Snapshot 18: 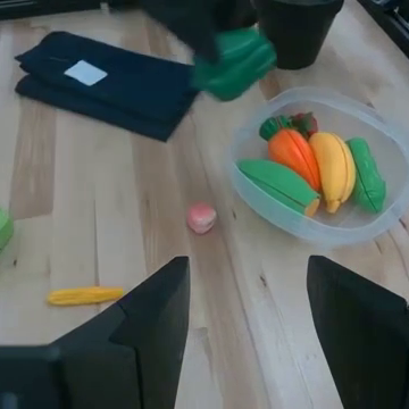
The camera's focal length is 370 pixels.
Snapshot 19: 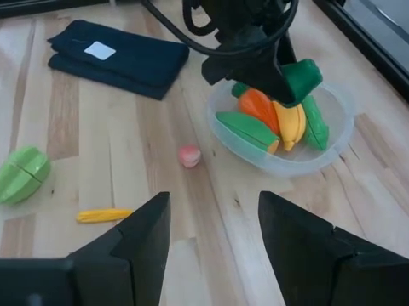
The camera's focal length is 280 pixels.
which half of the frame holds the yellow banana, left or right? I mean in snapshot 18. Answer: right
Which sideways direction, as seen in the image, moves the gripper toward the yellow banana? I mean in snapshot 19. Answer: right
